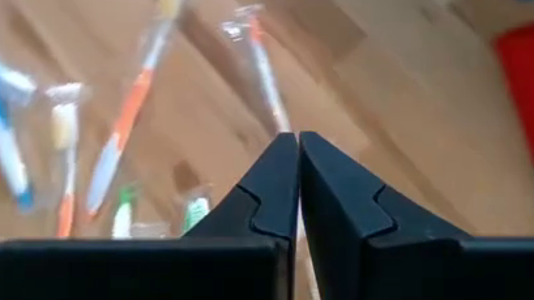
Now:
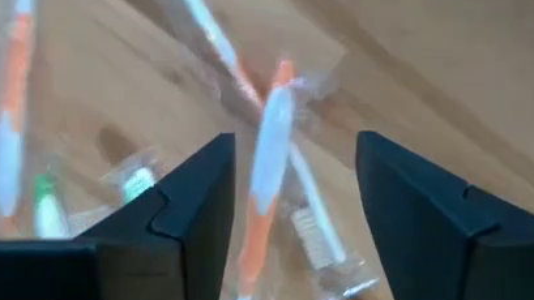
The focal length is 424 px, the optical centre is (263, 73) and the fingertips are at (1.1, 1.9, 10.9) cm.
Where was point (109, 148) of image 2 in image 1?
[179, 179]
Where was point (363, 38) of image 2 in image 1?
[382, 134]
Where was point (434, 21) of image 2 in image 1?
[436, 133]
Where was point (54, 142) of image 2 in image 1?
[142, 165]
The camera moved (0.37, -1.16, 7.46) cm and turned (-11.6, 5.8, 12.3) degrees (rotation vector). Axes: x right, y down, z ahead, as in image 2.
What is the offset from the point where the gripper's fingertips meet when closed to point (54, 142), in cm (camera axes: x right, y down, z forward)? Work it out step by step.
Match in image 1: (142, 165)
Lens distortion: small
Corrected for the turn = (142, 165) rotated by (11.6, -5.8, -12.3) degrees = (112, 108)
Shift in x = 112 - 54 = 58 px
Pixels from centre = 112 - 263 = -151 px
Depth = (focal length · move right - pixels from centre · move ahead) / shift = (424 · 0.37 - (-151) · 7.46) / 58 = (156.88 - (-1126.46)) / 58 = 1283.34 / 58 = 22.1 cm
Right of the camera ≈ -11.1 cm
Down from the camera ≈ 3.6 cm
Offset = (right, down, depth) - fingertips = (-11.1, 3.6, 22.1) - (1.1, 1.9, 10.9) = (-12.2, 1.7, 11.2) cm
Would closing now pinch that exact spot? no
